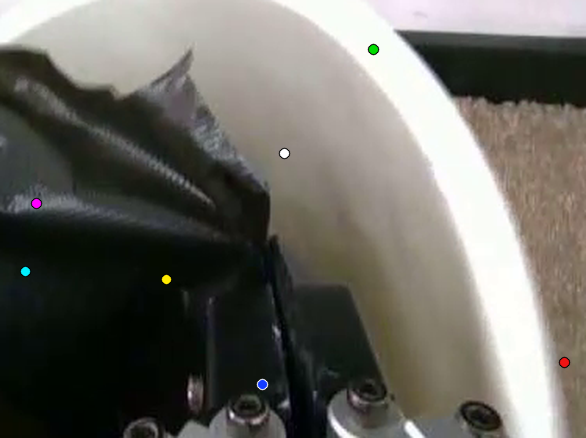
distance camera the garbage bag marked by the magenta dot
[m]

The garbage bag marked by the magenta dot sits about 0.117 m away.

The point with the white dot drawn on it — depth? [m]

About 0.214 m.

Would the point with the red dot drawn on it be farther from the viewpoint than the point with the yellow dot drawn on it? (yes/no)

yes

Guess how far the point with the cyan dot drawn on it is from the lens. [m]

0.120 m, roughly.

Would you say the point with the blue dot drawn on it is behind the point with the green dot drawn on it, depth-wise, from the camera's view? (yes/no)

no

